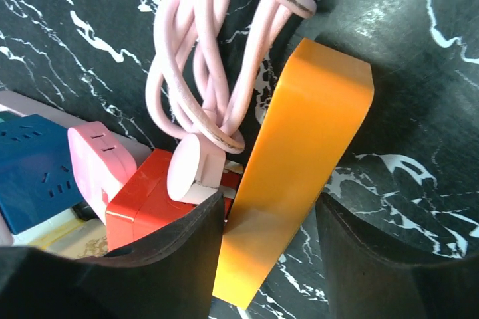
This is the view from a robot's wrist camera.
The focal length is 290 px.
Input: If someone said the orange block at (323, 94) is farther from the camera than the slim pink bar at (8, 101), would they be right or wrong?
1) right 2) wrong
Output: 2) wrong
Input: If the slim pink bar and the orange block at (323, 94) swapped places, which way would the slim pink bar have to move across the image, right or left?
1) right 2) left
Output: 1) right
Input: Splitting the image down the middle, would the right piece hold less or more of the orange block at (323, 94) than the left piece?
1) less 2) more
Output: 2) more
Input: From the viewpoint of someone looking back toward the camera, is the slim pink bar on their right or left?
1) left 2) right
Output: 2) right
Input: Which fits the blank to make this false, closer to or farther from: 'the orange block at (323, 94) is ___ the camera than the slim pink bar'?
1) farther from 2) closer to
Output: 1) farther from
